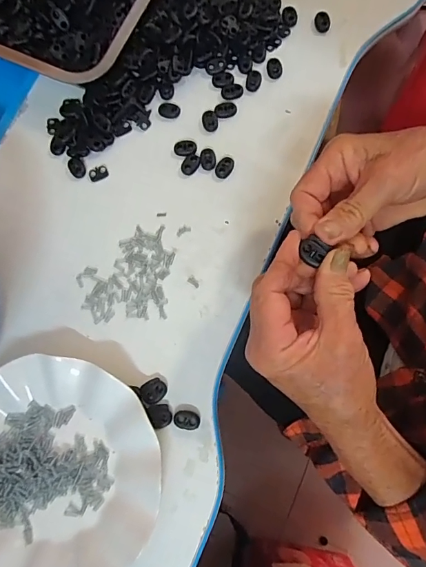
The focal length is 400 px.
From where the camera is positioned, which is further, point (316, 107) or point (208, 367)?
point (316, 107)

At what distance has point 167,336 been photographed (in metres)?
0.36

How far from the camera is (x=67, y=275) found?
0.37m

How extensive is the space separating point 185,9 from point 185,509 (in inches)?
17.90

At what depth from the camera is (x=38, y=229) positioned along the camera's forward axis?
38.6 centimetres

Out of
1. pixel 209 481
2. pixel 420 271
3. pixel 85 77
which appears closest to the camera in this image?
pixel 209 481

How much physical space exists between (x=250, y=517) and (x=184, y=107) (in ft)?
2.93

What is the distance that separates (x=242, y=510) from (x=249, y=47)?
0.93 meters

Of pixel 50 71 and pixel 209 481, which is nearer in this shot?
pixel 209 481

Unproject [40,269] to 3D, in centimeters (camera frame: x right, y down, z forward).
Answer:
(-16.2, -1.3, 37.7)

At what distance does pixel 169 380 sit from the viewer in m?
0.35

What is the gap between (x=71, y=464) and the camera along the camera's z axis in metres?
0.33

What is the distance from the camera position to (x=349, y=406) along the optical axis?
24.9 centimetres

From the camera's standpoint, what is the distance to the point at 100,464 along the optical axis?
0.33 metres

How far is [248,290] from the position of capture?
1.196 feet

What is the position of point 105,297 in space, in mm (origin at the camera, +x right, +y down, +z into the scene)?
(-98, 13, 368)

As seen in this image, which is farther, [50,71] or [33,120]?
[33,120]

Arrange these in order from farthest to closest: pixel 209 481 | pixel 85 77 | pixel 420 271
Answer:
1. pixel 420 271
2. pixel 85 77
3. pixel 209 481

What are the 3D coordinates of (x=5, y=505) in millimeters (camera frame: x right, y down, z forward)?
(-169, 181, 329)

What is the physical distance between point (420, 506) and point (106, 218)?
336 millimetres

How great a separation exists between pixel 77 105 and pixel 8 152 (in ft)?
0.28

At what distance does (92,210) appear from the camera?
0.39 m

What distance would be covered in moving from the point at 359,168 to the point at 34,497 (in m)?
0.36
